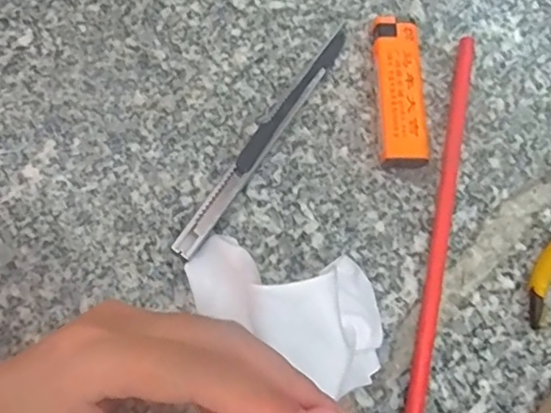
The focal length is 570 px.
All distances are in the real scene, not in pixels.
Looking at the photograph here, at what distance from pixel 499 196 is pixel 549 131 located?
0.047 m

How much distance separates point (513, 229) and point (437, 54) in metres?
0.101

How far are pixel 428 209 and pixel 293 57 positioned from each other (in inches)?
4.19

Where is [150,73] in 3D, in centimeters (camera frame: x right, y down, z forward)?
(-6.6, -7.1, 29.8)

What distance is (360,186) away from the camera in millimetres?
288

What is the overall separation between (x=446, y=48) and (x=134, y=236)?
0.635 feet

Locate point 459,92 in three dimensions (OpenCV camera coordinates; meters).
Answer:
(0.095, -0.059, 0.303)

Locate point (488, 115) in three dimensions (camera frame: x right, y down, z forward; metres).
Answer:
(0.110, -0.047, 0.304)

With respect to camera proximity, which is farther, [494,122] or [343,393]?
[494,122]

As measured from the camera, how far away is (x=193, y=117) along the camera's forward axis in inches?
11.50

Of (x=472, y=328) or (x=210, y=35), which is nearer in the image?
(x=472, y=328)

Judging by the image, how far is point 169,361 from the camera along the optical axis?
16.1cm

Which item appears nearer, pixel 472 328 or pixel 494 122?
pixel 472 328

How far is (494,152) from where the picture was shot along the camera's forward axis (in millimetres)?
298

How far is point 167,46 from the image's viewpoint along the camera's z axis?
0.303 metres

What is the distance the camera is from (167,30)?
305 millimetres

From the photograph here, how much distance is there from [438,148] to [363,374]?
121 millimetres

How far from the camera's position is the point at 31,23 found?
30.1cm

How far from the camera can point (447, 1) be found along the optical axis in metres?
0.322

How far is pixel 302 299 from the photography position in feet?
0.753

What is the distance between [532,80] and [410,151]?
87mm
